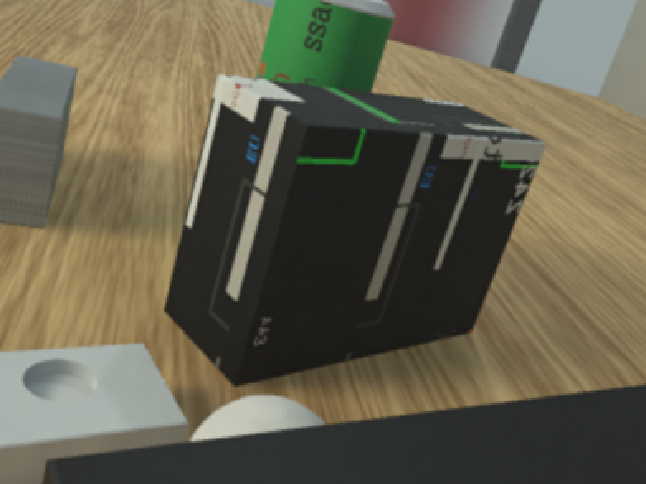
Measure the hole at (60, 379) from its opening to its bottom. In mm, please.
Around 5 millimetres.

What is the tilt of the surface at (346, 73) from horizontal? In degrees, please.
Around 90°.

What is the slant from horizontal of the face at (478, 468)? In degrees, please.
Around 0°.

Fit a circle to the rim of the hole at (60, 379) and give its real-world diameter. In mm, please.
Around 20 millimetres.

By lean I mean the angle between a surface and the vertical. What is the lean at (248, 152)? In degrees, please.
Around 0°.

